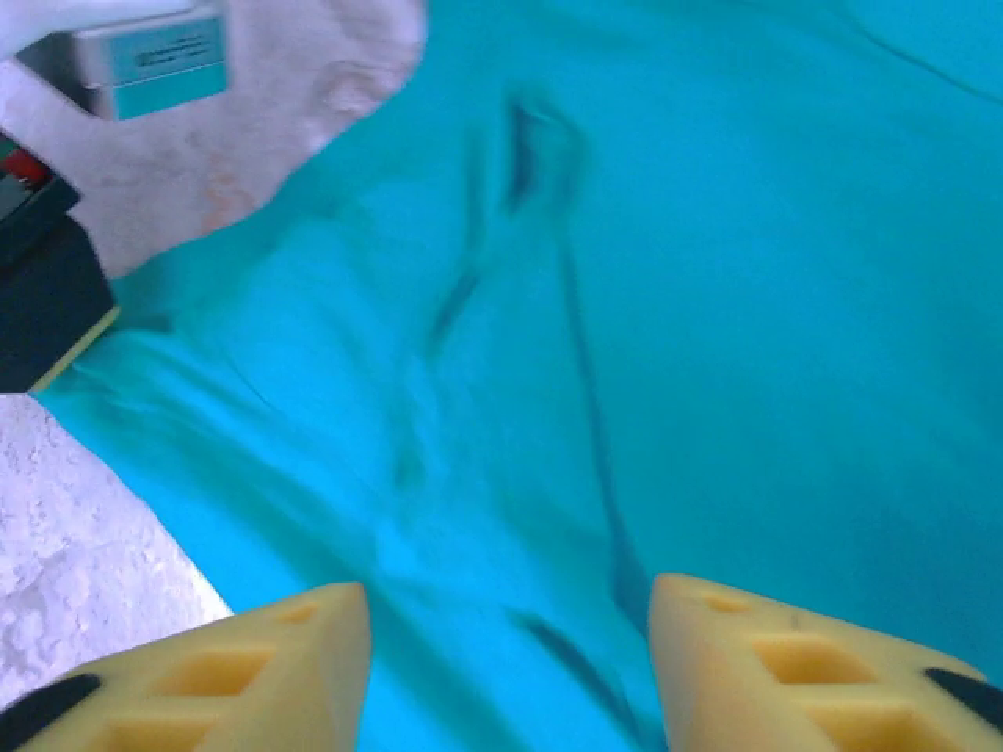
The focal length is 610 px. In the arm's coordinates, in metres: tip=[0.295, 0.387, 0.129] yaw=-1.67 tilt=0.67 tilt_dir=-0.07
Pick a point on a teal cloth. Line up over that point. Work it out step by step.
Teal cloth: pixel (635, 301)
Where the gripper would land: (518, 561)
Offset right in the picture: about 0.041 m
Offset up in the picture: about 0.082 m
Picture right, in the arm's axes = (cos(yaw), sin(yaw)) = (cos(-1.67), sin(-1.67)) = (-0.099, -0.995)
Picture up, in the arm's axes = (-sin(yaw), cos(yaw)) = (0.995, -0.099)
Move = offset right * picture right + offset up * picture up = 0.041 * (-0.099, -0.995) + 0.082 * (0.995, -0.099) = (0.078, -0.049) m
New position = tip + move = (0.295, 0.387) + (0.078, -0.049) = (0.373, 0.338) m
Length of the move = sqrt(0.078^2 + (-0.049)^2) = 0.092 m
Lined up before moving (within 0.02 m)? 0.092 >= 0.02, so no
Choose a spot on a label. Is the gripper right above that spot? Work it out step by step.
Label: pixel (176, 47)
Where the gripper would land: (518, 561)
Offset right in the picture: about -0.085 m
Offset up in the picture: about 0.135 m
Picture right, in the arm's axes = (cos(yaw), sin(yaw)) = (cos(-1.67), sin(-1.67)) = (-0.099, -0.995)
Picture up, in the arm's axes = (-sin(yaw), cos(yaw)) = (0.995, -0.099)
Move = offset right * picture right + offset up * picture up = -0.085 * (-0.099, -0.995) + 0.135 * (0.995, -0.099) = (0.143, 0.071) m
New position = tip + move = (0.295, 0.387) + (0.143, 0.071) = (0.438, 0.458) m
Length of the move = sqrt(0.143^2 + 0.071^2) = 0.160 m
Lined up (within 0.02 m)? 0.160 >= 0.02, so no
